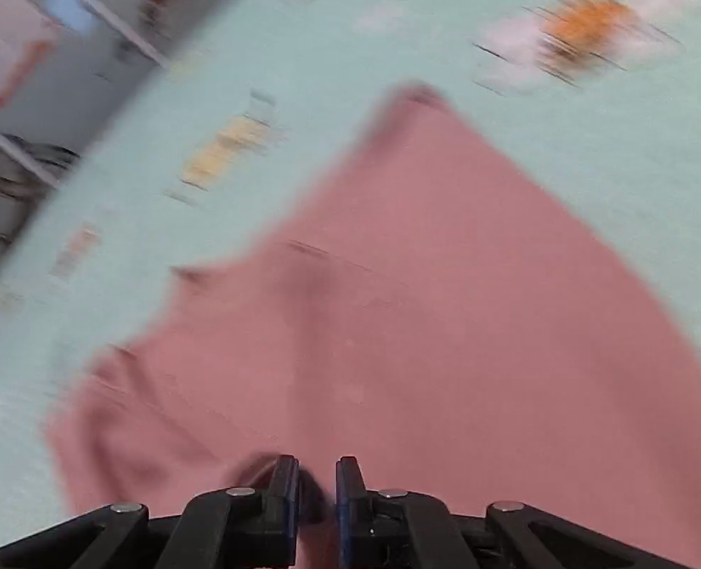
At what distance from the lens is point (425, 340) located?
21.8 cm

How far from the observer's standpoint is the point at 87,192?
2.897 ft

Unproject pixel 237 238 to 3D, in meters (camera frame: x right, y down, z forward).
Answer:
(-0.082, -0.035, 0.381)

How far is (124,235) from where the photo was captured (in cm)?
57.3

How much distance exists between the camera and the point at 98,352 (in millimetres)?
435

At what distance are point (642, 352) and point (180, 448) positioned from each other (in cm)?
19.8

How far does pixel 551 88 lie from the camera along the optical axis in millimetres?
263

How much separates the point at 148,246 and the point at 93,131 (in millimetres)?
1762

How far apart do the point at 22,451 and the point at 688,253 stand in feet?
1.854

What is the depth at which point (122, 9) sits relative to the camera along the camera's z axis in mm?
1705

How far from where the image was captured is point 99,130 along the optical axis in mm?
1930

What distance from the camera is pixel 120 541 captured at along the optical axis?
6.8 cm

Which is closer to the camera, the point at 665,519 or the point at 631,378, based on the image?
the point at 665,519

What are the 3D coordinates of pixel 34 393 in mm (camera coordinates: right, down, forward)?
(-351, 113, 504)

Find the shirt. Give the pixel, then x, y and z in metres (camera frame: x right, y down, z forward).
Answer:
(430, 334), at (0.034, 0.020, 0.219)

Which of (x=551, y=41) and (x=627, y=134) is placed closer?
(x=627, y=134)

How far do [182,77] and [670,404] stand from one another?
37.47 inches

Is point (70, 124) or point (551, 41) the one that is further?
point (70, 124)
